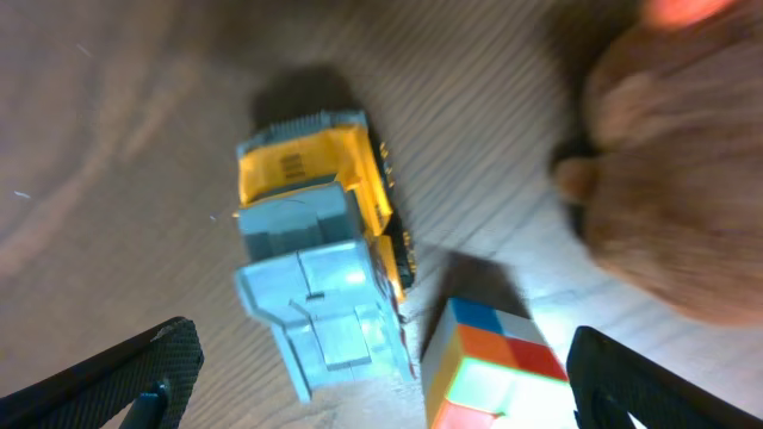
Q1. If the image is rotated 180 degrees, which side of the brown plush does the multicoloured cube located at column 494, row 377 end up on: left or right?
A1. Right

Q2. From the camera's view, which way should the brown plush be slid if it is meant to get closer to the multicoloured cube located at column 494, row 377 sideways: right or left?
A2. Left

